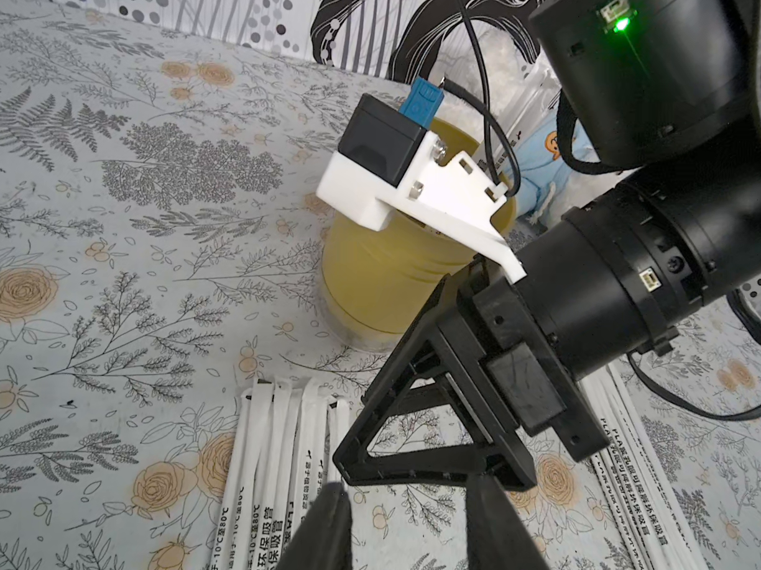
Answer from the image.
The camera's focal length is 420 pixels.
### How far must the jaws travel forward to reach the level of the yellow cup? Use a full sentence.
In the gripper's forward direction, the gap from the tips to the yellow cup measures 17.4 centimetres.

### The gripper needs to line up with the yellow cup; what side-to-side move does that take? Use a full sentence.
Measured sideways from the fingers, the position of the yellow cup is 1.1 centimetres to the left.

